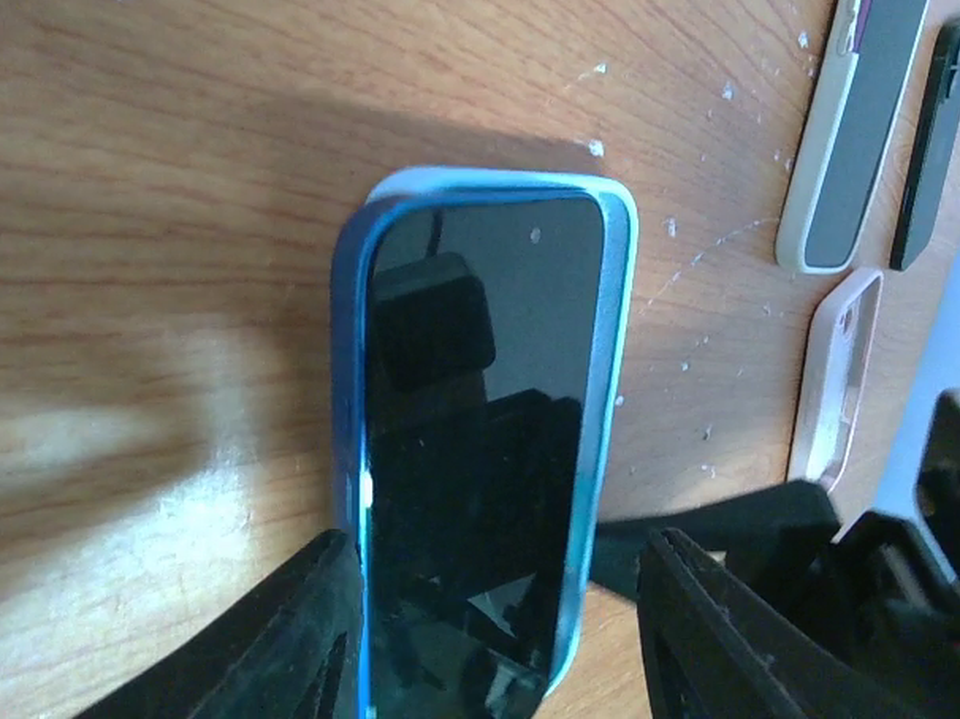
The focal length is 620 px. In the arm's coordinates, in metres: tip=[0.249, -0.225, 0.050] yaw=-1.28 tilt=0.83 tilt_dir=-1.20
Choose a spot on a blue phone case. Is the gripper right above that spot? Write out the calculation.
Blue phone case: pixel (350, 436)
Where the gripper would land: (369, 482)
Error right in the picture ≈ -0.001 m
Error up in the picture ≈ 0.010 m
Picture right, in the arm's axes = (cos(yaw), sin(yaw)) = (cos(-1.28), sin(-1.28)) = (0.287, -0.958)
Picture up, in the arm's axes = (-sin(yaw), cos(yaw)) = (0.958, 0.287)
Move = error right × picture right + error up × picture up = -0.001 × (0.287, -0.958) + 0.010 × (0.958, 0.287) = (0.009, 0.004) m
Goal = tip + move = (0.249, -0.225) + (0.009, 0.004) = (0.258, -0.221) m
Length of the move = √(0.009² + 0.004²) = 0.010 m
Lined up (within 0.02 m)? 0.010 < 0.02, so yes
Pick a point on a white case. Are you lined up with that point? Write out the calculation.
White case: pixel (802, 247)
Where the gripper would land: (369, 482)
Error right in the picture ≈ 0.203 m
Error up in the picture ≈ 0.010 m
Picture right, in the arm's axes = (cos(yaw), sin(yaw)) = (cos(-1.28), sin(-1.28)) = (0.287, -0.958)
Picture up, in the arm's axes = (-sin(yaw), cos(yaw)) = (0.958, 0.287)
Move = error right × picture right + error up × picture up = 0.203 × (0.287, -0.958) + 0.010 × (0.958, 0.287) = (0.068, -0.192) m
Goal = tip + move = (0.249, -0.225) + (0.068, -0.192) = (0.317, -0.417) m
Length of the move = √(0.068² + (-0.192)²) = 0.204 m
Lined up (within 0.02 m)? 0.204 ≥ 0.02, so no
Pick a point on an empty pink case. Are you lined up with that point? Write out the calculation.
Empty pink case: pixel (815, 388)
Where the gripper would land: (369, 482)
Error right in the picture ≈ 0.273 m
Error up in the picture ≈ -0.078 m, ignoring height (the point only appears above the landing spot because of the viewpoint)
Picture right, in the arm's axes = (cos(yaw), sin(yaw)) = (cos(-1.28), sin(-1.28)) = (0.287, -0.958)
Picture up, in the arm's axes = (-sin(yaw), cos(yaw)) = (0.958, 0.287)
Move = error right × picture right + error up × picture up = 0.273 × (0.287, -0.958) + (-0.078) × (0.958, 0.287) = (0.004, -0.284) m
Goal = tip + move = (0.249, -0.225) + (0.004, -0.284) = (0.253, -0.509) m
Length of the move = √(0.004² + (-0.284)²) = 0.284 m
Lined up (within 0.02 m)? 0.284 ≥ 0.02, so no
